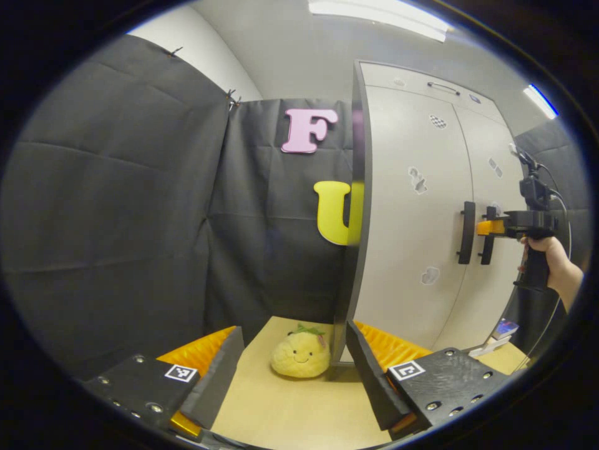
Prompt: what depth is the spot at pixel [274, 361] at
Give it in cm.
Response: 39.5 cm.

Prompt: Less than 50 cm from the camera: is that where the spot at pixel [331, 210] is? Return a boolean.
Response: False

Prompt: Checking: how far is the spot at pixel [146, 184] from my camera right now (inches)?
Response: 15.7 in.

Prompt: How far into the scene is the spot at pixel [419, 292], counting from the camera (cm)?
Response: 31.1 cm.

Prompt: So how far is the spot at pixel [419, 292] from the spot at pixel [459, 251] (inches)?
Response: 4.8 in.

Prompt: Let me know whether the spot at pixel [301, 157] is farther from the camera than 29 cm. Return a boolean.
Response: True

